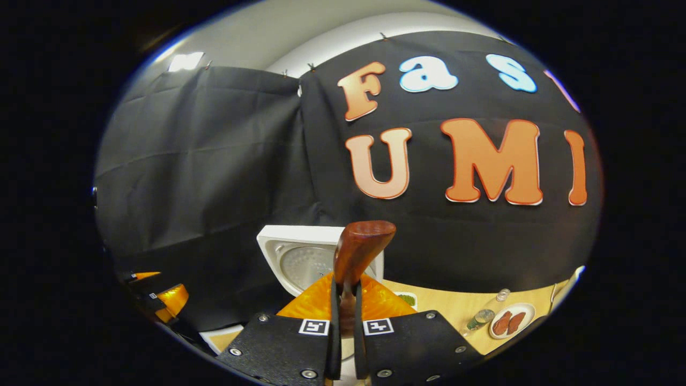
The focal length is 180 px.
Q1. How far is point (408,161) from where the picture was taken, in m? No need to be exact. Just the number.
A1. 0.61

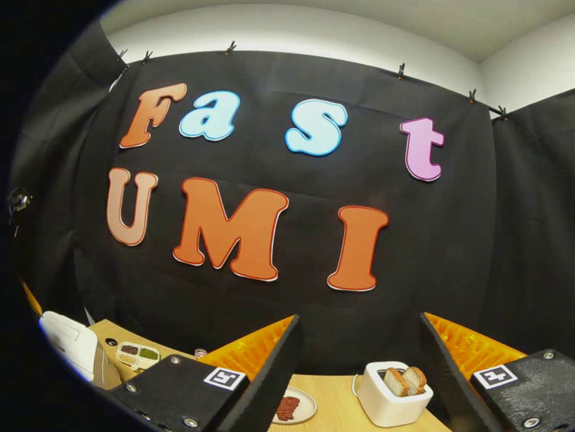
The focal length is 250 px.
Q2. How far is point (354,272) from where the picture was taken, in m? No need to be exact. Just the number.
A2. 0.75

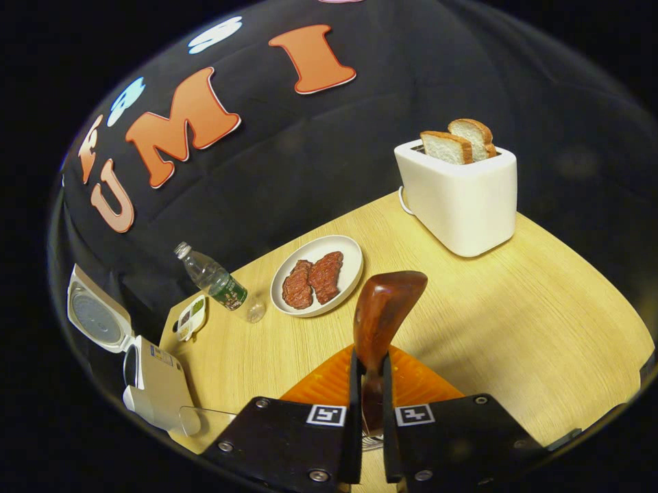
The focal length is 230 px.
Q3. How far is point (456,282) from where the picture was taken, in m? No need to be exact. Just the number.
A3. 0.27

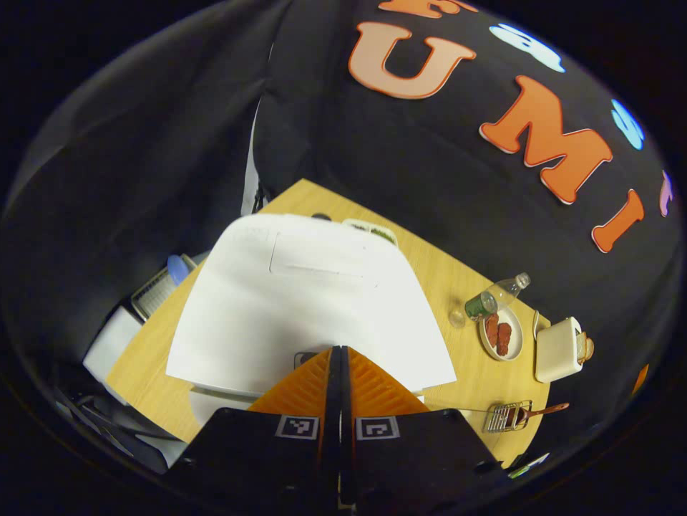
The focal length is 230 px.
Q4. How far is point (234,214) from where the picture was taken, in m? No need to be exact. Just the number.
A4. 1.04

